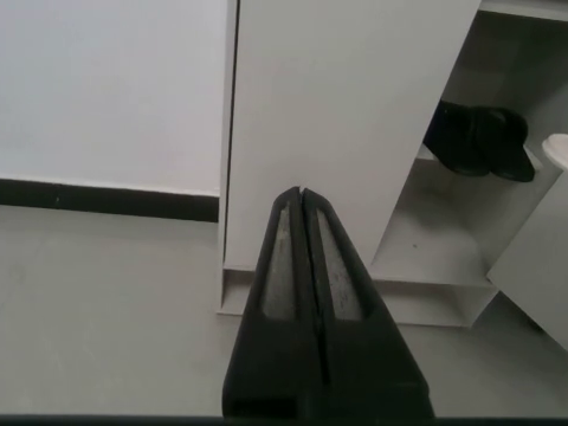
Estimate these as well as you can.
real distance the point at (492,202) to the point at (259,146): 56 cm
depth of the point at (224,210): 62 cm
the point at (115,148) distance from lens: 89 cm
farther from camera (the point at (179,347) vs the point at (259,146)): the point at (179,347)
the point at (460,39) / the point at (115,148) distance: 74 cm
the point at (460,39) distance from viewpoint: 48 cm
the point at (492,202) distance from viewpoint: 84 cm
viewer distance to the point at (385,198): 64 cm
